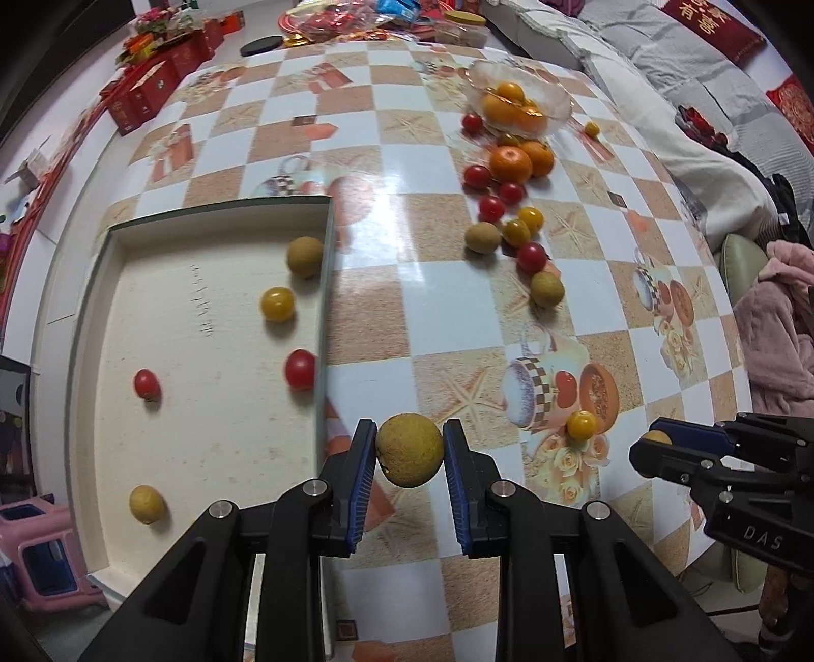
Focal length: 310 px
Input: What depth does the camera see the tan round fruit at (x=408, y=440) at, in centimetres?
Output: 10.7 cm
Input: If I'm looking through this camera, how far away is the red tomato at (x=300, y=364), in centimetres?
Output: 16.9 cm
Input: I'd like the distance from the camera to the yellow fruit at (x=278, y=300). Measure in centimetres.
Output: 17.5 cm
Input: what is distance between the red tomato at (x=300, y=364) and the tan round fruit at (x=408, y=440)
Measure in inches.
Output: 3.5 in
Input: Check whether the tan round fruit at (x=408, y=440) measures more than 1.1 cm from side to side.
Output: Yes
